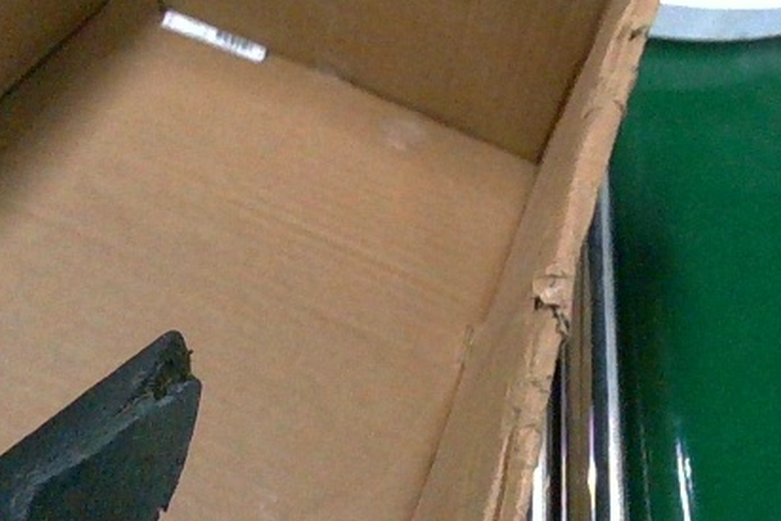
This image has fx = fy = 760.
How far do I need to slide sideways to line up with the shiny strip seen at (584,474)? Roughly is fine. Spell it out. Answer: right: six centimetres
distance from fingertips to the small white label seen at (217,35)? Roughly is fine. Spell it out. Answer: forty-three centimetres
How far does the TCP still need to travel forward to reach the level of the shiny strip seen at (584,474)? Roughly is fine. Spell it out. Answer: seventeen centimetres
